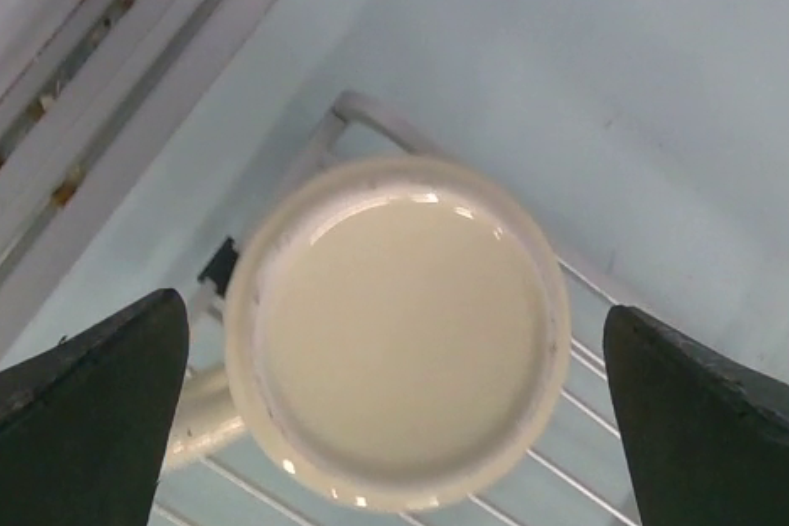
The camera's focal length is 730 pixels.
A grasp on the white mug seen at (x=388, y=381) requires a jaw opening of about 10 cm.
